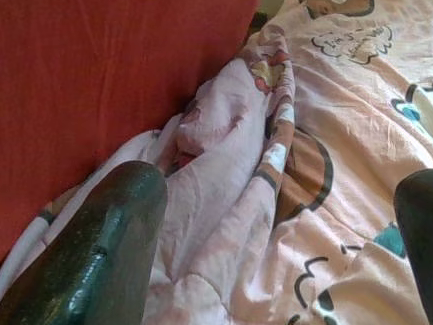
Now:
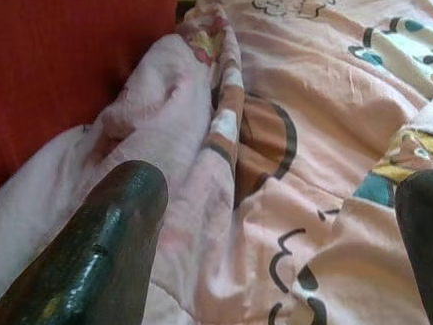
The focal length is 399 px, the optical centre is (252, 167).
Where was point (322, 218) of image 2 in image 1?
[344, 252]
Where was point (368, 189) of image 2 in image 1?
[387, 238]
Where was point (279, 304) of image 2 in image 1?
[297, 316]
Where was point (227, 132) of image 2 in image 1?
[276, 164]
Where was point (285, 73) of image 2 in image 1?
[331, 115]
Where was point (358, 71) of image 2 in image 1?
[396, 127]
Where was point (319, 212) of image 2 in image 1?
[342, 246]
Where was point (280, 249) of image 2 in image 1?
[305, 271]
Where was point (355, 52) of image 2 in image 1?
[397, 105]
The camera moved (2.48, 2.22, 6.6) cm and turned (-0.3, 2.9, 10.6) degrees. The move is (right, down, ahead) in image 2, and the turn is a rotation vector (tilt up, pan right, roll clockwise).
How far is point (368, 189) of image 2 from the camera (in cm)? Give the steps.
Same point in image 1: (387, 238)
Lens distortion: small
Without the rotation = (387, 238) rotated by (0.3, -2.9, -10.6) degrees = (375, 211)
Disparity in y = 211 − 189 = 22 px
Pixels from centre = 211 − 167 = 44 px
Depth = (focal length × move down − pixels from centre × move ahead) ÷ disparity = (399 × 2.22 − 44 × 6.6) ÷ 22 = (885.78 − 290.4) ÷ 22 = 595.38 ÷ 22 = 27.1 cm
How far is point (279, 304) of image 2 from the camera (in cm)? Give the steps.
Same point in image 1: (297, 316)
Lens distortion: small
Without the rotation = (297, 316) rotated by (0.3, -2.9, -10.6) degrees = (303, 304)
Disparity in x = 303 − 279 = 24 px
Pixels from centre = 303 − 252 = 51 px
Depth = (focal length × move right − pixels from centre × move ahead) ÷ disparity = (399 × 2.48 − 51 × 6.6) ÷ 24 = (989.52 − 336.6) ÷ 24 = 652.92 ÷ 24 = 27.2 cm
